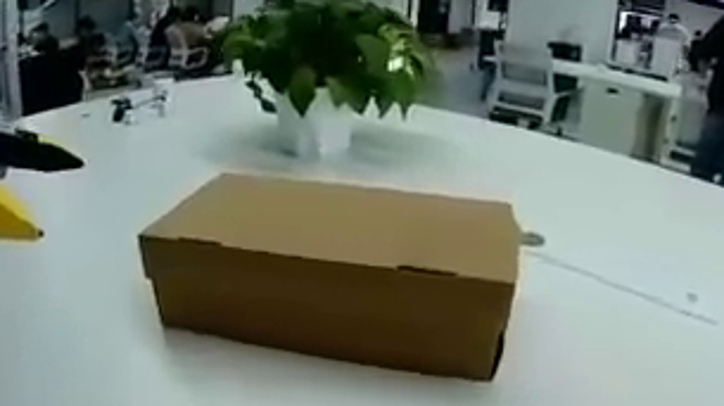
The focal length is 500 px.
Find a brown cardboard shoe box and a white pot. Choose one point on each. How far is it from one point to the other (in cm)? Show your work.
Brown cardboard shoe box: pixel (366, 274), depth ~ 34.4 cm
White pot: pixel (319, 131), depth ~ 84.3 cm
Gap in the image plane ~ 27.3 cm
Depth gap = 84.3 - 34.4 = 49.9 cm
Total distance = sqrt(gap in the image plane**2 + depth gap**2) = sqrt(27.3**2 + 49.9**2) = 56.9 cm
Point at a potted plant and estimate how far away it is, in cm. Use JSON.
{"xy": [324, 60], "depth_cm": 74.8}
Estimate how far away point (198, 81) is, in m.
1.713
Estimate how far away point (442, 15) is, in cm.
563.5
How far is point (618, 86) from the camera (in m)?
2.933
